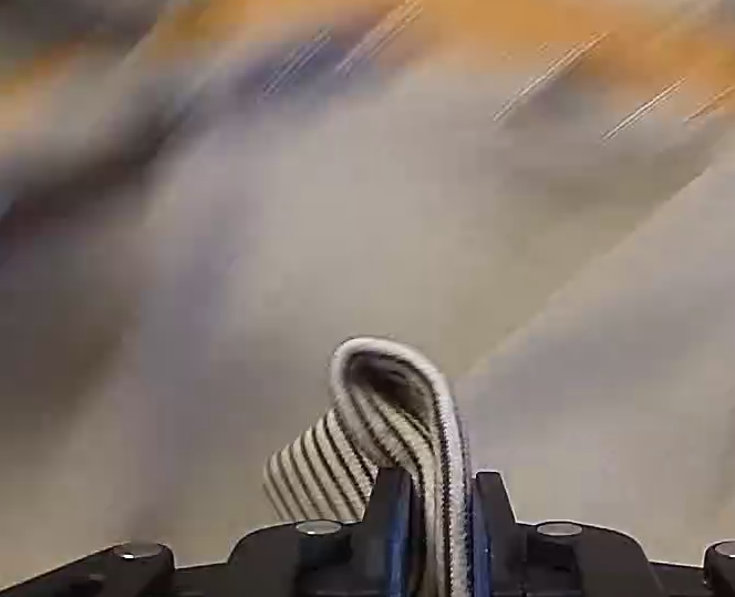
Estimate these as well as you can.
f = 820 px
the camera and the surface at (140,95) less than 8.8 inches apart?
No
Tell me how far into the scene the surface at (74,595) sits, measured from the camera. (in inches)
Approximately 3.3 inches
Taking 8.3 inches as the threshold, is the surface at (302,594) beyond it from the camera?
No
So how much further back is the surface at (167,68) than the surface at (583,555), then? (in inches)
Approximately 11.1 inches
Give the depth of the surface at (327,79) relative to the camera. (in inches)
Approximately 14.5 inches
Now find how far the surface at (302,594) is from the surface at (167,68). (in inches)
Approximately 13.0 inches
